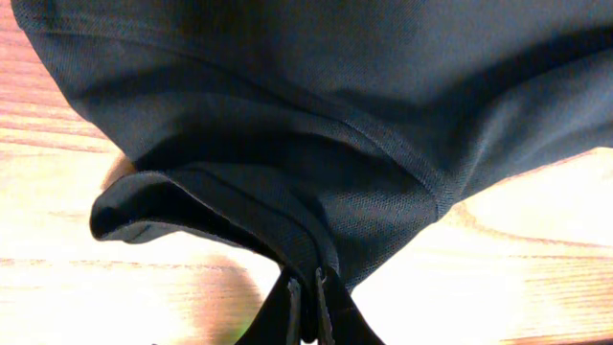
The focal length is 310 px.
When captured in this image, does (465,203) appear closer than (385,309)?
Yes

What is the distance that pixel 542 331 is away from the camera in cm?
29.0

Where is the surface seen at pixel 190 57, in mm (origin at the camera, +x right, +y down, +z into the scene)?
(-58, -56, 150)

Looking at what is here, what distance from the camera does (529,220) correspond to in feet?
0.765

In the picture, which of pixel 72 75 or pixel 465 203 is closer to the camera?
pixel 72 75

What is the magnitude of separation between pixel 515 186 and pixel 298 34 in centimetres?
18.3

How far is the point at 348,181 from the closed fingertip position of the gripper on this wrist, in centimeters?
8.5

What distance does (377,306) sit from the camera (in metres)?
0.241

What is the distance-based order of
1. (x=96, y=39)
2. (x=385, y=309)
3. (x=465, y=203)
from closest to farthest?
(x=96, y=39) < (x=465, y=203) < (x=385, y=309)

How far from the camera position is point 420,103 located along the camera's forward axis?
0.172m

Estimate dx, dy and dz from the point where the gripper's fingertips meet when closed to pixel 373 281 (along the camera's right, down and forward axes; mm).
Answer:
(48, 47, 135)

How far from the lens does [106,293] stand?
0.197 m

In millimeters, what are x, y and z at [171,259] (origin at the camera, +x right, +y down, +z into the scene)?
(-86, 55, 195)

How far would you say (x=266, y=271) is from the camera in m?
0.211

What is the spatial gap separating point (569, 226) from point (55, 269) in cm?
36.3

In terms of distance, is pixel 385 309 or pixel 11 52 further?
pixel 385 309

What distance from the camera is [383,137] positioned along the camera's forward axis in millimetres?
172

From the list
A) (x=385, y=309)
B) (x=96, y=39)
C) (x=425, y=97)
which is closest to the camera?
(x=96, y=39)

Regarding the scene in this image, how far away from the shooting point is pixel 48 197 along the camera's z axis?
6.61 inches

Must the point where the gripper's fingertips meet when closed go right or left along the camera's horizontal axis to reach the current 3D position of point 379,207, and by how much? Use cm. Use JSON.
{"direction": "right", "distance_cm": 4.1}

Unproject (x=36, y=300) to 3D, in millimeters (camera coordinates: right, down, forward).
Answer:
(-168, 79, 190)

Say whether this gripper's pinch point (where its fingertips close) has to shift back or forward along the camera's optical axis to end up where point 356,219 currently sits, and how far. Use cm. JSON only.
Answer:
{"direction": "forward", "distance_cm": 8.0}

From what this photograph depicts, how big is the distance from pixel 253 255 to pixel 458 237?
14.8cm

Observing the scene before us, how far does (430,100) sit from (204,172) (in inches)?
4.99

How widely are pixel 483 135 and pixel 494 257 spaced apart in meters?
0.121

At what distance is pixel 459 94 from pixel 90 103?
0.192 metres

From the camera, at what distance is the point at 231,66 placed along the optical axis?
0.154 m
